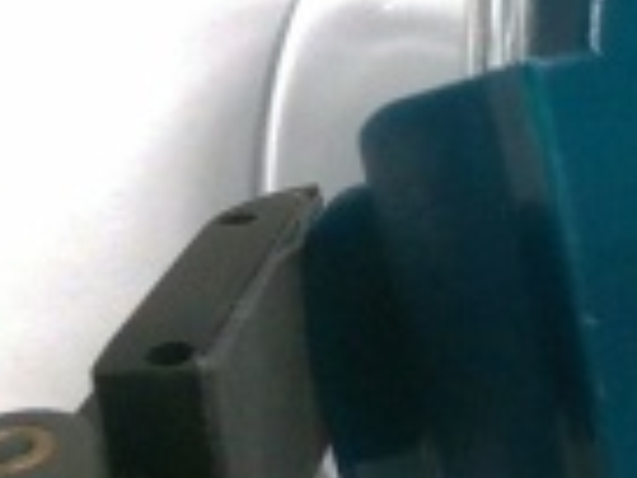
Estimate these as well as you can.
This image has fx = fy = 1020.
Question: camera distance: the surface at (133, 414) less than the surface at (44, 171)? (Y/N)
Answer: Y

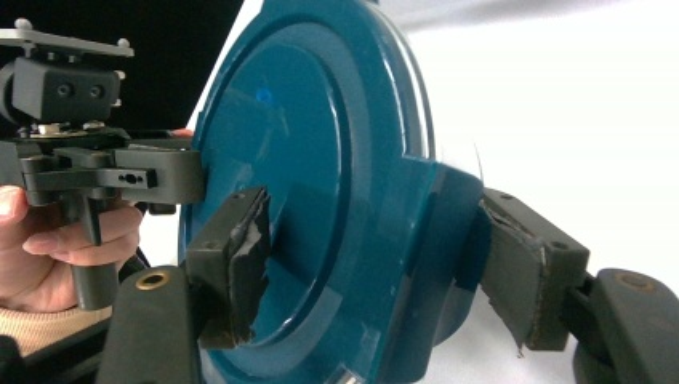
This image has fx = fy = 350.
Question: camera distance: the surface at (393, 79) less than the surface at (417, 31)? (Y/N)
Answer: Y

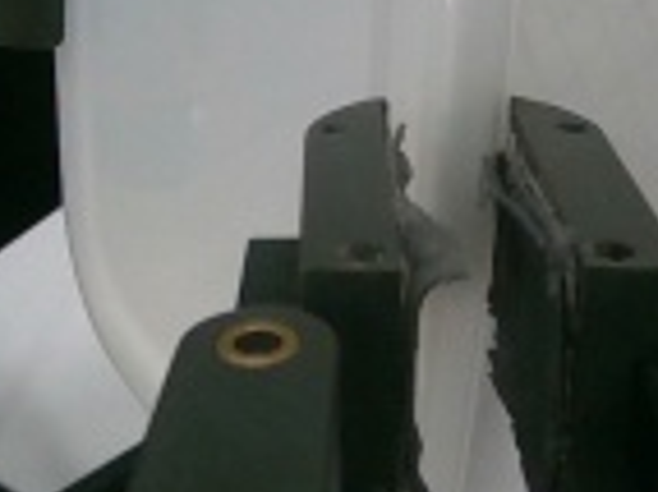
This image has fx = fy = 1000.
Question: camera distance: the surface at (375, 429) less than the surface at (232, 66)? (Y/N)
Answer: Y

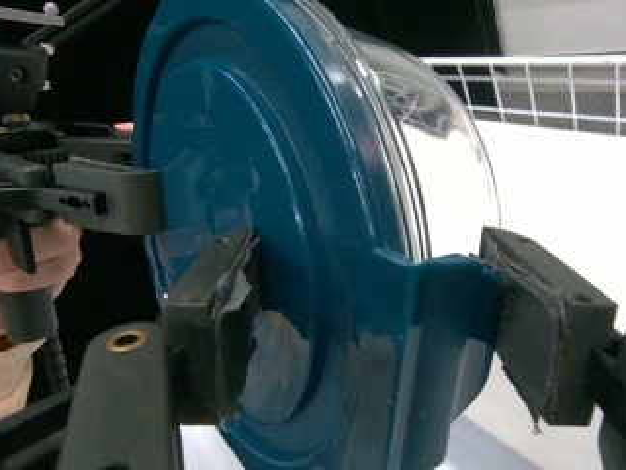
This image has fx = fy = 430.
Question: camera distance: the surface at (18, 314) less than the surface at (435, 286)? (Y/N)
Answer: N

